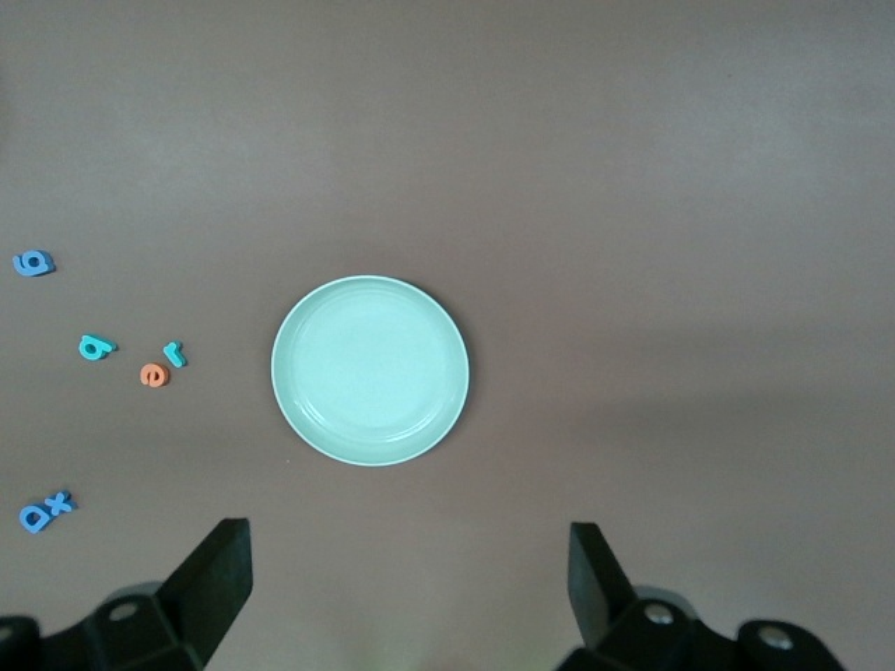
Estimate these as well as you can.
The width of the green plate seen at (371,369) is 19.9 centimeters.
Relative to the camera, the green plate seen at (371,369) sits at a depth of 56.3 centimeters.
